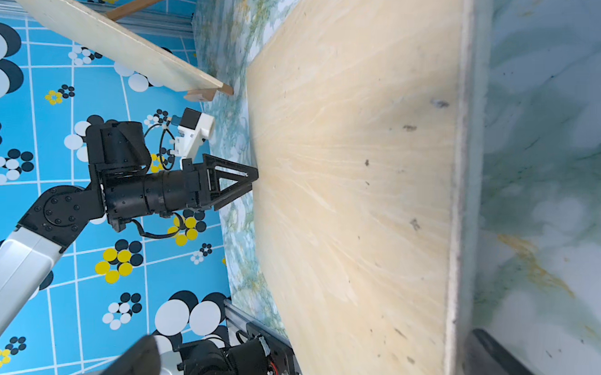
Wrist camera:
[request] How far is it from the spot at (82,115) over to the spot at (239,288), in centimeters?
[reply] That's roughly 54.2 cm.
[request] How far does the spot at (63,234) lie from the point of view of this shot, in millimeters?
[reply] That's 371 mm.
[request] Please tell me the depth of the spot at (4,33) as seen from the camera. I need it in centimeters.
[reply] It's about 67.4 cm away.
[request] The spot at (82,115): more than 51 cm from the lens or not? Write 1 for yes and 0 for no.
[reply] 1
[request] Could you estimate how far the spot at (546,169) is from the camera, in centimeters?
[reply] The spot at (546,169) sits about 15.1 cm away.
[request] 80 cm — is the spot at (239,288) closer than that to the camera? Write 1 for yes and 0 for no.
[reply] 1
